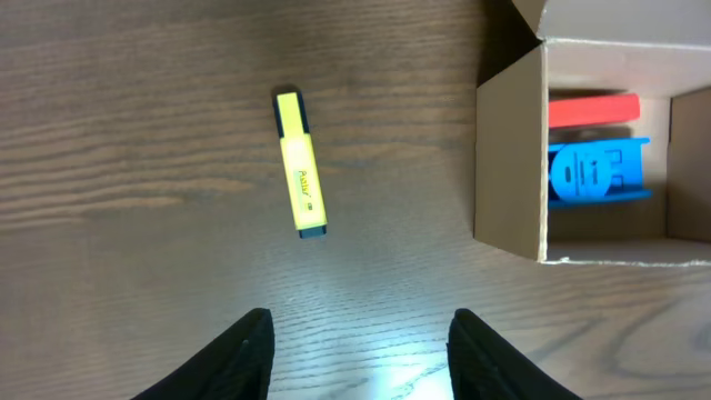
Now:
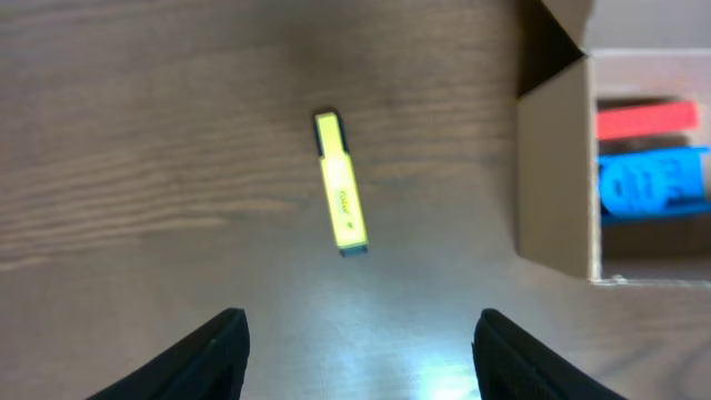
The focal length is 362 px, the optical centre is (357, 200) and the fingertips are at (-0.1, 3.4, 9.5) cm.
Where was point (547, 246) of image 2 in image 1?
[499, 228]
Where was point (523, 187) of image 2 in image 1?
[480, 172]
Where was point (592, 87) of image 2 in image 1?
[546, 73]
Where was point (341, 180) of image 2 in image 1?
[301, 161]
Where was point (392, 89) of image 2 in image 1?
[355, 69]
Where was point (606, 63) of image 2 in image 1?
[560, 52]
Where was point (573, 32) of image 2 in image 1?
[530, 18]
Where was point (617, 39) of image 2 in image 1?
[570, 28]
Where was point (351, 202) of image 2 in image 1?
[311, 184]
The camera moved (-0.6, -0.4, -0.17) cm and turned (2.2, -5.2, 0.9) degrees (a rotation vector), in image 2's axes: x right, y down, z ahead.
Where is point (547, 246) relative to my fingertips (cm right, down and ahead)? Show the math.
Same point in image 1: (499, 228)
Lens distortion: small
Without the rotation = (499, 228) rotated by (-2.2, 5.2, -0.9) degrees = (540, 241)
Parallax in x = 540 - 547 = -7 px, too small to triangulate
Estimated depth ≈ 26.6 cm
Right of the camera = (x - centre x) × depth / focal length = (547 - 357) × 26.6 / 362 = 14.0 cm
Down from the camera = (y - centre y) × depth / focal length = (246 - 200) × 26.6 / 362 = 3.4 cm
From the fingertips = (right, down, depth) - fingertips = (14.0, 3.4, 26.6) - (-0.1, 3.4, 9.5) = (14.1, 0.0, 17.1) cm
Between the fingers? no
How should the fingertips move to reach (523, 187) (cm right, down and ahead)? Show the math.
Same point in image 1: (480, 172)
Lens distortion: small
Without the rotation = (480, 172) rotated by (-2.2, 5.2, -0.9) degrees = (517, 183)
Parallax in x = 517 - 523 = -6 px, too small to triangulate
Estimated depth ≈ 30.2 cm
Right of the camera ≈ 14.0 cm
Down from the camera ≈ -1.1 cm
From the fingertips = (right, down, depth) - fingertips = (14.0, -1.1, 30.2) - (-0.1, 3.4, 9.5) = (14.1, -4.5, 20.7) cm
Between the fingers? no
